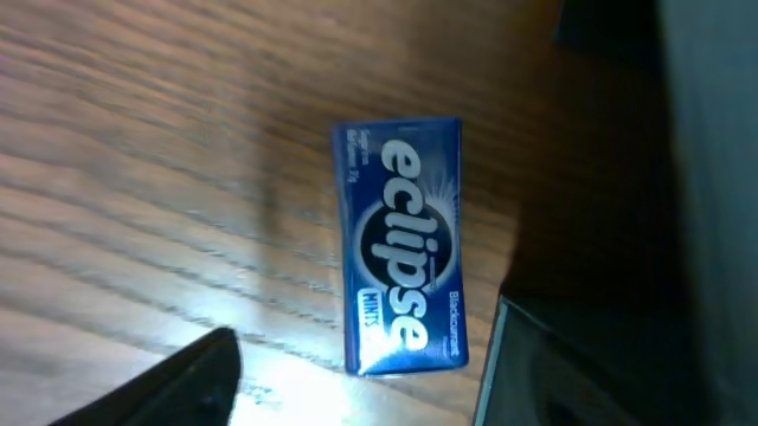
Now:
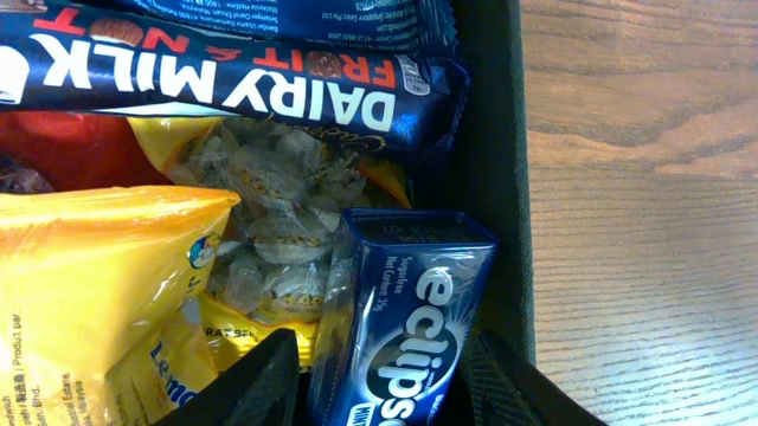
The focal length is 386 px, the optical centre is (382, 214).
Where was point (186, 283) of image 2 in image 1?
out of view
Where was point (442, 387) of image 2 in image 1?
moved
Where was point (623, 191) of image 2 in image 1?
out of view
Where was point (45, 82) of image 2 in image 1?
out of view
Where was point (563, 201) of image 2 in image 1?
out of view
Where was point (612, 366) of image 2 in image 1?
out of view
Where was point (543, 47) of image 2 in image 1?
out of view
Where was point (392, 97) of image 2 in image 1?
out of view
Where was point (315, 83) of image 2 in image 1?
out of view
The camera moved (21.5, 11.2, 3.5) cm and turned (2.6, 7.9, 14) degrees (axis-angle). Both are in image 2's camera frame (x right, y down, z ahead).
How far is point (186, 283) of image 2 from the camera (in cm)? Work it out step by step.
Match in image 1: out of view, so can't triangulate
Depth by eye ≈ 8.6 cm
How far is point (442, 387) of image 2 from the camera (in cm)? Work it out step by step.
Match in image 1: it moved, so can't triangulate
Depth by eye ≈ 10.9 cm
